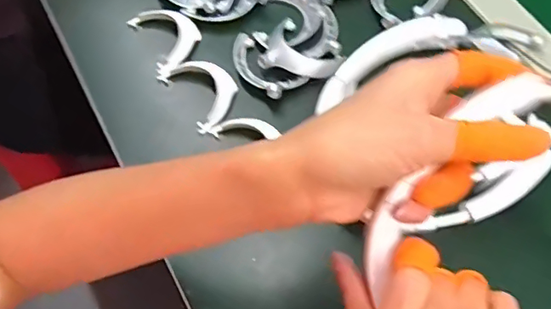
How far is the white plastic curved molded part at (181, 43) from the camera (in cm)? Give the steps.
Endpoints: (129, 19), (165, 80)
True size ≈ 6.2 cm
Size in the image = √((165 - 129)² + (80 - 19)²) = 71 px
Focal length ≈ 530 px
Distance = focal length · true size / size in the image = 530 · 6.2 / 71 = 46.3 cm
